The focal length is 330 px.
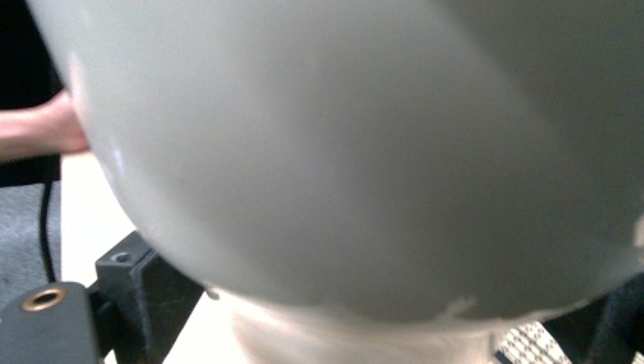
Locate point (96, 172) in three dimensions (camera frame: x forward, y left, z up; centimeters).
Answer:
(35.6, 24.4, 1.0)

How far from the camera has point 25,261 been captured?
1.054 m

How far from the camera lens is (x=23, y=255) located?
107.1cm

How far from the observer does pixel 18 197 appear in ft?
4.233

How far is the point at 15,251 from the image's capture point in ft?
3.554

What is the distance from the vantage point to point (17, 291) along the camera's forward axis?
966 millimetres

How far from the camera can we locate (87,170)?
0.356 m

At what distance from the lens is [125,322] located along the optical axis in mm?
68

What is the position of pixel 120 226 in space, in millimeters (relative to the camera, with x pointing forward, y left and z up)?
(288, 176, -40)

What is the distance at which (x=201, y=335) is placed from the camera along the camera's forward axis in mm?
211

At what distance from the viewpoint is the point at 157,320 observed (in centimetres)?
7.1

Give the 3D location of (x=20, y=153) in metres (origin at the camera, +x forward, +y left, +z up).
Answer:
(0.350, 0.321, 0.030)
